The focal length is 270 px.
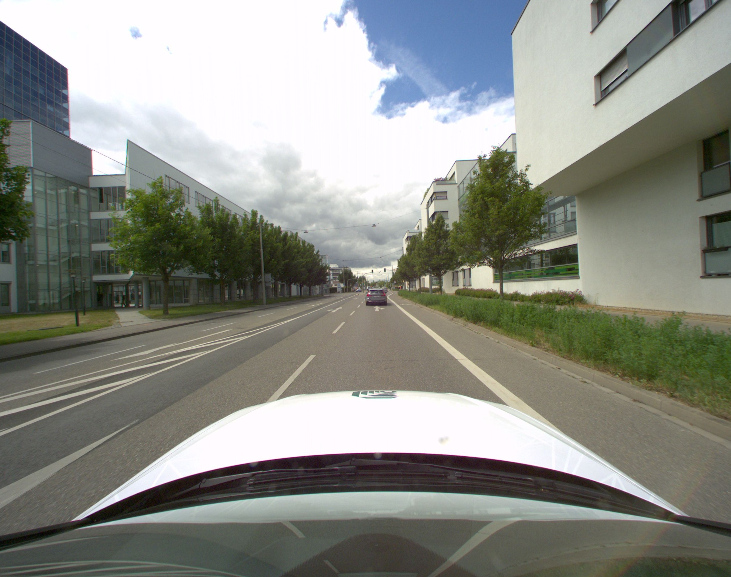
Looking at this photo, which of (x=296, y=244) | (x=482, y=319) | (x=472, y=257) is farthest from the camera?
(x=296, y=244)

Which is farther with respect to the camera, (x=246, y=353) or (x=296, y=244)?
(x=296, y=244)

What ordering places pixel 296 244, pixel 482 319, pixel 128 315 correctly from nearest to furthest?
pixel 482 319 < pixel 128 315 < pixel 296 244

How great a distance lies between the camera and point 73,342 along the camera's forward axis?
410 inches

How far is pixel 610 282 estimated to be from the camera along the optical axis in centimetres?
1442

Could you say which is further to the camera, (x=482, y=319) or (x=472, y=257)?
(x=472, y=257)

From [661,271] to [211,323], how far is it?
73.6 feet

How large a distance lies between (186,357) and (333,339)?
12.0ft

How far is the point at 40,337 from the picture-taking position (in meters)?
11.3

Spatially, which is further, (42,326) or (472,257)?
(42,326)

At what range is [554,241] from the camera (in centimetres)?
1867

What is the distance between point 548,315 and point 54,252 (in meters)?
44.9

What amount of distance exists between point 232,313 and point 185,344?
528 inches

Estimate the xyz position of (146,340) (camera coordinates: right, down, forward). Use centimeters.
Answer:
(-849, 202, 1036)

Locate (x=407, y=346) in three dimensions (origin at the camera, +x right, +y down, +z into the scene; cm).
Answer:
(92, 148, 683)

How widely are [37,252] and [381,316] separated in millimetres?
37601

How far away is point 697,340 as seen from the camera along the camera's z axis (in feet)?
16.6

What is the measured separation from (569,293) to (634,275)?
9.97 feet

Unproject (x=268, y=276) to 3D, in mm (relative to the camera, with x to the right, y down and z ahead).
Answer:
(-12396, -1251, 33123)

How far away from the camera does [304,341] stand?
25.9ft

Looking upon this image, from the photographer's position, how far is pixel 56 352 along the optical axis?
9.25 m

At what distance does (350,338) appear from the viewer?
814cm

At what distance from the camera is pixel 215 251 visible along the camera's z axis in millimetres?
26582
